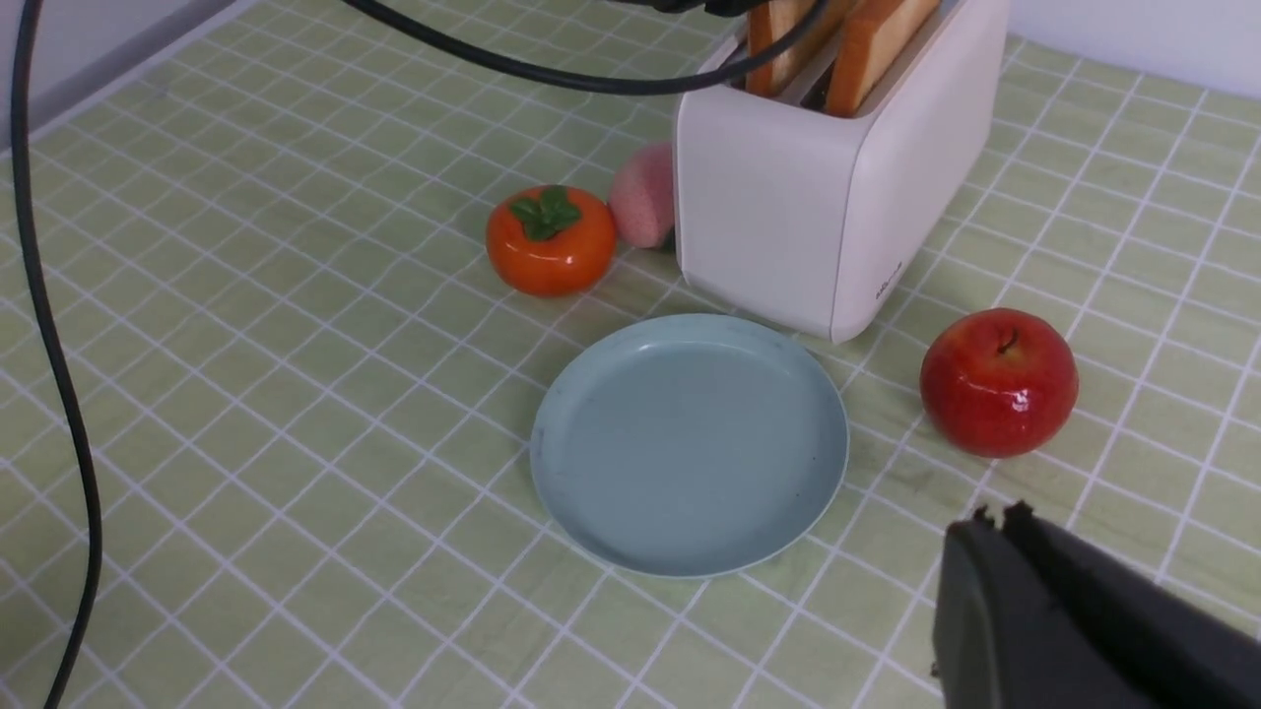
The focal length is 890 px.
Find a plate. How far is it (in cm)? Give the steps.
Pixel: (690, 441)
Endpoints: (530, 446), (848, 446)
Span in pixels = 848 - 530 = 318 px
Real span: about 18.8 cm
Distance = focal length * real span / span in pixels = 890 * 18.8 / 318 = 52.6 cm
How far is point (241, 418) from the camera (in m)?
0.601
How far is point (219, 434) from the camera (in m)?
0.594
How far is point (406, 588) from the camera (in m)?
0.507
